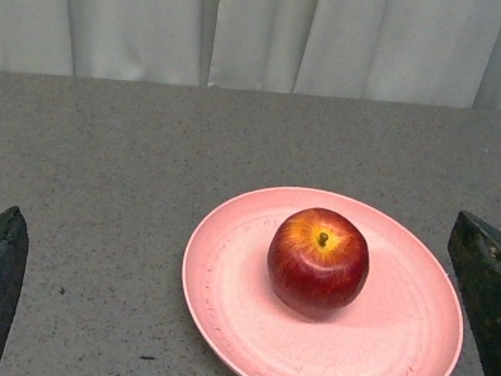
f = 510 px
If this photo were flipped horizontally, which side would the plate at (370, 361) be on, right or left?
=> Left
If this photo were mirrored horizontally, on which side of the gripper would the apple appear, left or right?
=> Left
